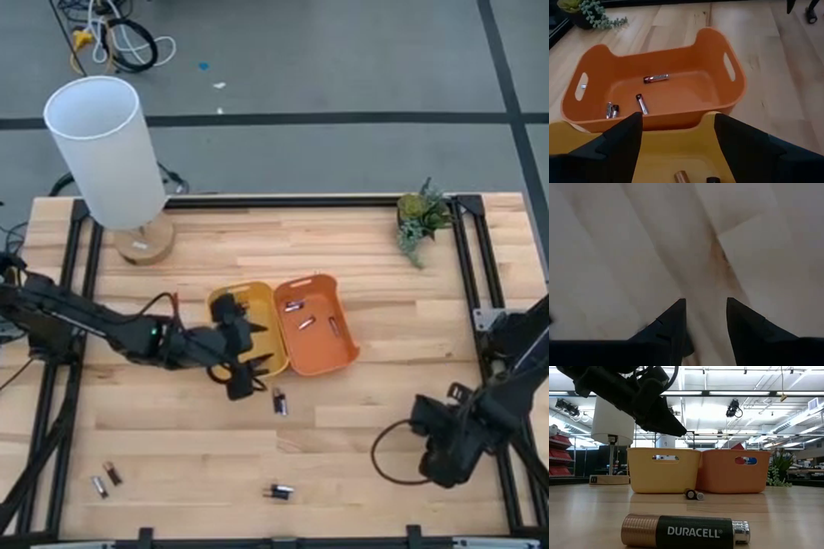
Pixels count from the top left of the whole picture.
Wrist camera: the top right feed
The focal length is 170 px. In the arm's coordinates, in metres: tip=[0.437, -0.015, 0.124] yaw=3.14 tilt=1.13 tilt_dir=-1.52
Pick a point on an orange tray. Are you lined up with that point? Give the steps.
Orange tray: pixel (677, 93)
Spot straight below the gripper: (683, 177)
Gap right in the picture ≈ 0.001 m
Gap up in the picture ≈ 0.125 m
Picture right, in the arm's axes = (cos(yaw), sin(yaw)) = (cos(3.14), sin(3.14)) = (-1.000, 0.002)
Picture up, in the arm's axes = (-sin(yaw), cos(yaw)) = (-0.002, -1.000)
Move = gap right × picture right + gap up × picture up = 0.001 × (-1.000, 0.002) + 0.125 × (-0.002, -1.000) = (-0.001, -0.125) m
New position = tip + move = (0.437, -0.015) + (-0.001, -0.125) = (0.436, -0.140) m
Length of the move = √((-0.001)² + (-0.125)²) = 0.125 m
Lined up (within 0.02 m)? 0.125 ≥ 0.02, so no
